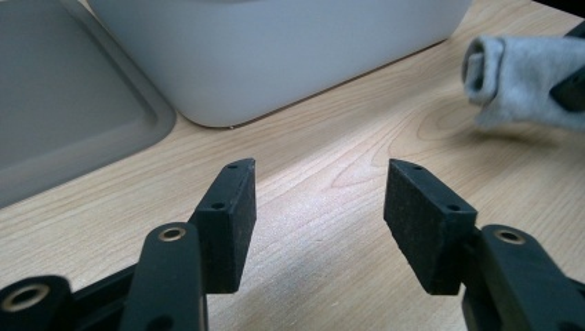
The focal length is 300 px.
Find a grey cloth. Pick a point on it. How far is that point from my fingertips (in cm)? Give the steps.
Where the fingertips would meet: pixel (318, 185), depth ≈ 11.4 cm
Grey cloth: pixel (515, 66), depth ≈ 16.4 cm
Ahead = object depth − fingertip depth = 16.4 − 11.4 = 5.0 cm
Right of the fingertips ≈ 11.3 cm
Down from the fingertips ≈ -6.2 cm
Total distance = √(ahead² + right² + down²) = √(5.0² + 11.3² + (-6.2)²) = 13.8 cm
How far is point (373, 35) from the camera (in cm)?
20.7
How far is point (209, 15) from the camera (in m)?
0.129
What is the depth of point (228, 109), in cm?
16.8
